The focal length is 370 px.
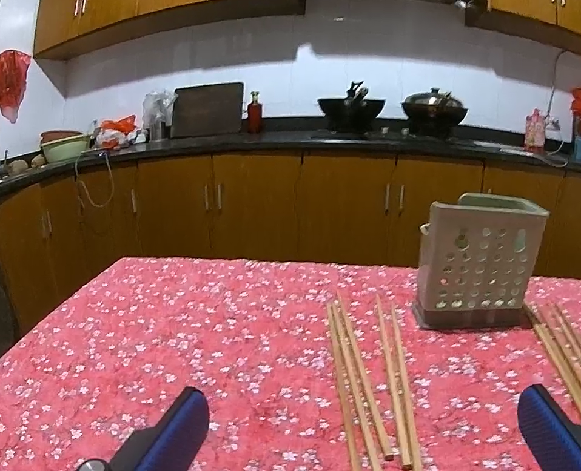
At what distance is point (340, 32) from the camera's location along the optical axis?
1.832m

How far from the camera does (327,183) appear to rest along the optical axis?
1510mm

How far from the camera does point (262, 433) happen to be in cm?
25.4

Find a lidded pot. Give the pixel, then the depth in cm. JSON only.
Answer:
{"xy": [433, 106], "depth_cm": 154.2}

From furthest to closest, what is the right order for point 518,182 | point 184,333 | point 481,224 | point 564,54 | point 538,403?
1. point 564,54
2. point 518,182
3. point 184,333
4. point 481,224
5. point 538,403

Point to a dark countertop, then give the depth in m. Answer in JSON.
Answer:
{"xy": [276, 138], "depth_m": 1.615}

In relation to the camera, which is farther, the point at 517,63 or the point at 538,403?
the point at 517,63

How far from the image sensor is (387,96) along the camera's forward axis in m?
1.890

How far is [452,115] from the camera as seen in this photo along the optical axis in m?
1.555

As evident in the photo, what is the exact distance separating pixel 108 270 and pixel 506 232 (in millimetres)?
585

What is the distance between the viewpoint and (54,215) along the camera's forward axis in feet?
4.938

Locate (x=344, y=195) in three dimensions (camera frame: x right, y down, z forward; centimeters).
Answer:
(21.9, -16.4, 151.7)

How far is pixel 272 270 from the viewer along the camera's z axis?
1.803ft

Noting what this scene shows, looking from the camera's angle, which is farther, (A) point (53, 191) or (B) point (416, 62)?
(B) point (416, 62)

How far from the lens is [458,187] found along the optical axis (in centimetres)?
143.3

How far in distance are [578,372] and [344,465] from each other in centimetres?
26.1

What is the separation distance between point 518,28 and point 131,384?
2.200 meters

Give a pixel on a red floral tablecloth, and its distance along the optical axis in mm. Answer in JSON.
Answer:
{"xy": [184, 352], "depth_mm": 361}

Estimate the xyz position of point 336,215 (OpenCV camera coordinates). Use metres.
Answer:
(0.191, -0.085, 1.543)

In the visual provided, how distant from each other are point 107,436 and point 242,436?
0.117 metres

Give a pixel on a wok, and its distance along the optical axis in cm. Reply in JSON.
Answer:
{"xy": [352, 108], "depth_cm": 156.4}
